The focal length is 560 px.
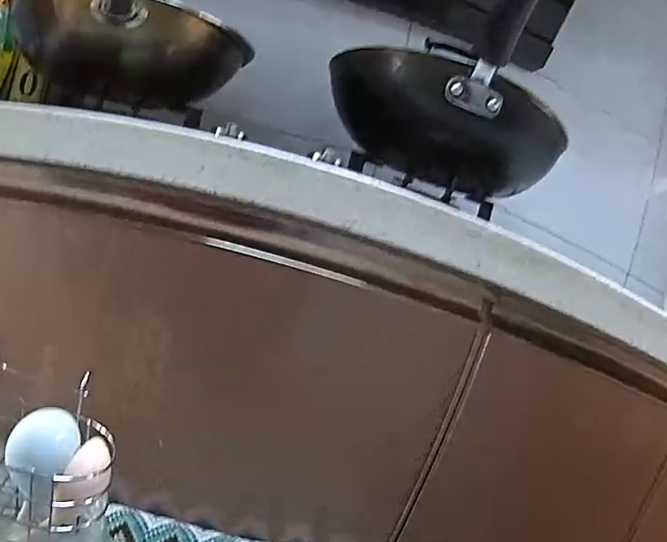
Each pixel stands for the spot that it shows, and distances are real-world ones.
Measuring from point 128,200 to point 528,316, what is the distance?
34.8cm

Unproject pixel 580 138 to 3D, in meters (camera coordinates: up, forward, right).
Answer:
(0.298, 1.071, 0.517)

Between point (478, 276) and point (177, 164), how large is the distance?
0.255m

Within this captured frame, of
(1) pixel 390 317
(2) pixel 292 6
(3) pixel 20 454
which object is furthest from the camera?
(2) pixel 292 6

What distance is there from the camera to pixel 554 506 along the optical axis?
52.2 cm

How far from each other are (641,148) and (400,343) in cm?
95.4

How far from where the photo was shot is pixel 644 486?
53.7cm

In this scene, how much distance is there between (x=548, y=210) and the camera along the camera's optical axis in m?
1.083

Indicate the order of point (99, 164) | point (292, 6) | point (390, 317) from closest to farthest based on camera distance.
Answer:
point (99, 164) → point (390, 317) → point (292, 6)

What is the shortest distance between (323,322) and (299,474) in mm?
141

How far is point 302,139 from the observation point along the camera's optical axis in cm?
100.8

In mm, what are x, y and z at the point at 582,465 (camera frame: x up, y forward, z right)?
(-176, 518, 267)

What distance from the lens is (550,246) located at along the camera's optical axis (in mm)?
1092

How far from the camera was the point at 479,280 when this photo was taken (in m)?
0.468

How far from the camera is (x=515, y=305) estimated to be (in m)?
0.479

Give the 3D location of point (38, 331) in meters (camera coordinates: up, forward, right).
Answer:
(-0.043, 0.427, -0.247)

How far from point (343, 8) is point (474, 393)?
0.780 meters

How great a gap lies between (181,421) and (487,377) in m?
0.275

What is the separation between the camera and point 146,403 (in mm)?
450

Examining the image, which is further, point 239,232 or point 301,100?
point 301,100

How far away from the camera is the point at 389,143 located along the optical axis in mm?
700

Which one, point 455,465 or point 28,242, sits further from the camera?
point 455,465
